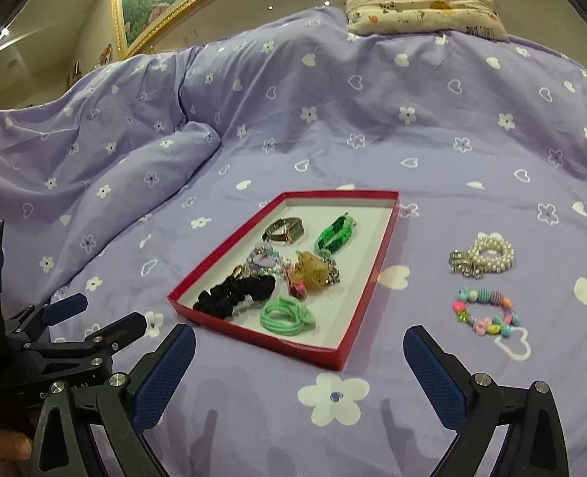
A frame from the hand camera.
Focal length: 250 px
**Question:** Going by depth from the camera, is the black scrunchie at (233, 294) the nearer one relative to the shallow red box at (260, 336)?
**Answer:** No.

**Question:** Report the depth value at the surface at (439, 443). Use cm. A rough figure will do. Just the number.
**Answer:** 9

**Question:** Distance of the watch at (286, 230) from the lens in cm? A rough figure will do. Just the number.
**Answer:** 35

